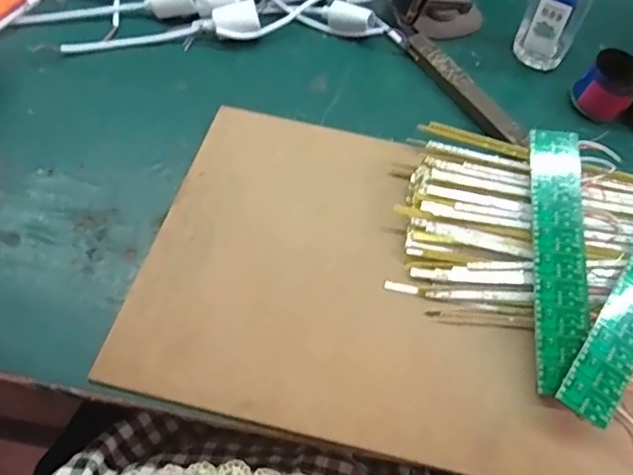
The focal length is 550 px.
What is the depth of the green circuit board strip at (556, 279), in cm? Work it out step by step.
Opposite edges: (546, 130), (554, 396)
Real size ≈ 19.9 cm
Size in pixels = √((554 - 546)² + (396 - 130)²) = 266 px
Distance from the camera = focal length · real size / size in pixels = 550 · 19.9 / 266 = 41.1 cm
